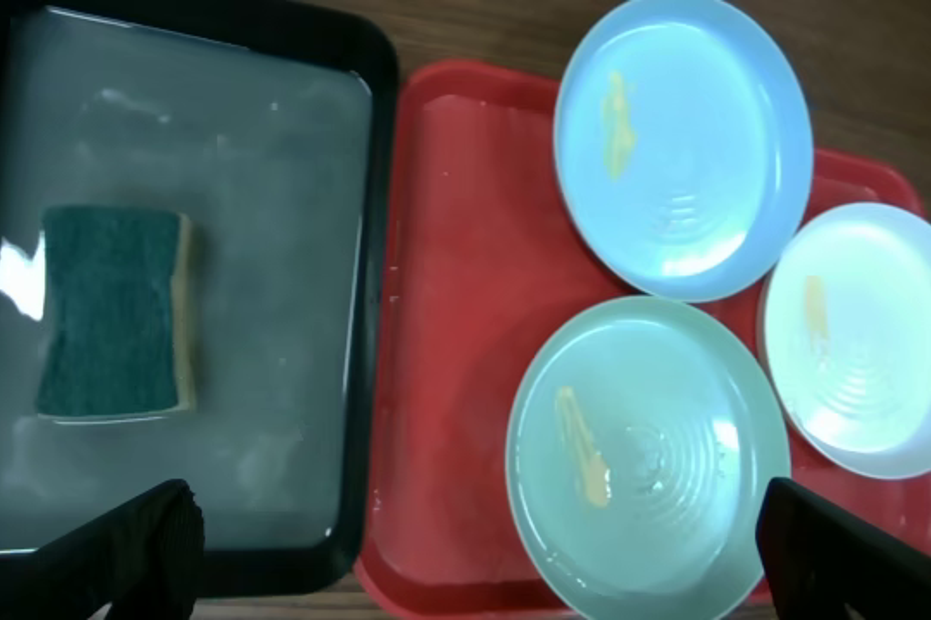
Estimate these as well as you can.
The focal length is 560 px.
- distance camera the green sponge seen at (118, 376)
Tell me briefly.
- 235 millimetres or so.
